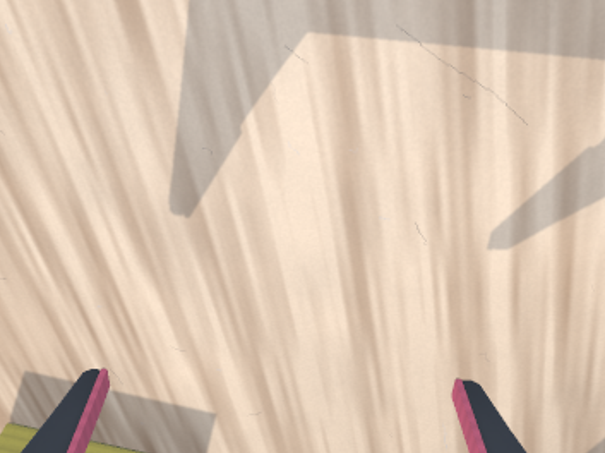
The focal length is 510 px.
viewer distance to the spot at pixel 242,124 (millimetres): 105
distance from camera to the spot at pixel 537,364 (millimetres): 139
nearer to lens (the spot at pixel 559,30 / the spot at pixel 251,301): spot at pixel 559,30
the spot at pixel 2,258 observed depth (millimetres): 129
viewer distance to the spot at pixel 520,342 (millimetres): 135
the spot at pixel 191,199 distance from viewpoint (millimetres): 116
